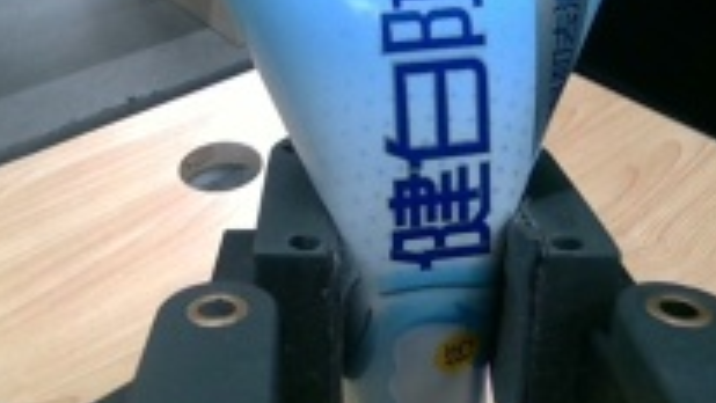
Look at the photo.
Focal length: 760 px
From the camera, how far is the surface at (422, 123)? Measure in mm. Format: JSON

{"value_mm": 80}

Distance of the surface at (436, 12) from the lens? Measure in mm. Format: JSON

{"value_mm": 76}

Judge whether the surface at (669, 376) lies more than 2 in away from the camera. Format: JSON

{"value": true}

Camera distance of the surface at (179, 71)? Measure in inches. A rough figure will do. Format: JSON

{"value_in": 68}

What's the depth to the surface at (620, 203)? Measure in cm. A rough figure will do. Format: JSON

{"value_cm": 43}

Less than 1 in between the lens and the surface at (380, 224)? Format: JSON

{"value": false}

